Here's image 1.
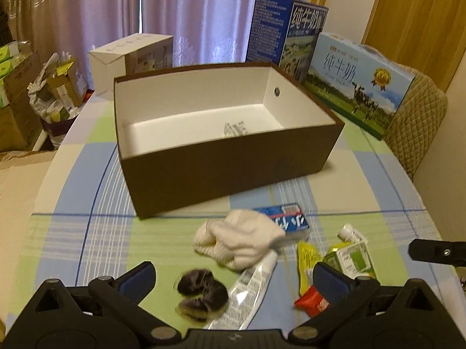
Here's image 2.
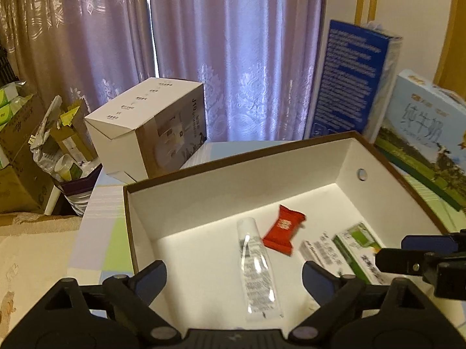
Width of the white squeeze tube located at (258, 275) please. That'd be about 0.039 m.
